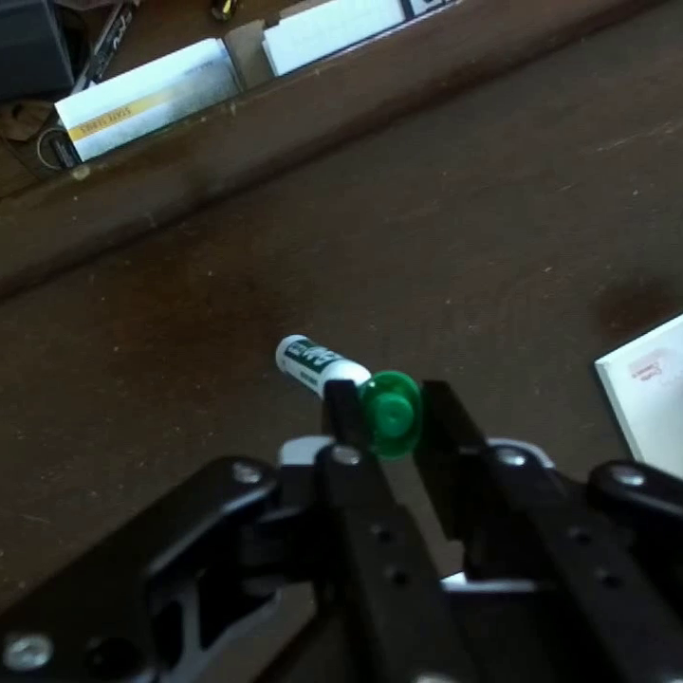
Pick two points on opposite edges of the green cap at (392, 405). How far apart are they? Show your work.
Real span ≈ 2.0 cm
Endpoints: (386, 371), (402, 456)
Span in pixels = sqrt((402 - 386)^2 + (456 - 371)^2) = 86 px
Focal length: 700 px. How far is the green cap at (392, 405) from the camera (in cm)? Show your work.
Depth = focal length * real span / span in pixels = 700 * 2.0 / 86 = 16.3 cm
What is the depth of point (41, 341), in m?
0.294
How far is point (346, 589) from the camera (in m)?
0.090
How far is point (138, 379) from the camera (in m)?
0.301
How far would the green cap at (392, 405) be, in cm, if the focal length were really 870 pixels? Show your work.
Depth = focal length * real span / span in pixels = 870 * 2.0 / 86 = 20.2 cm
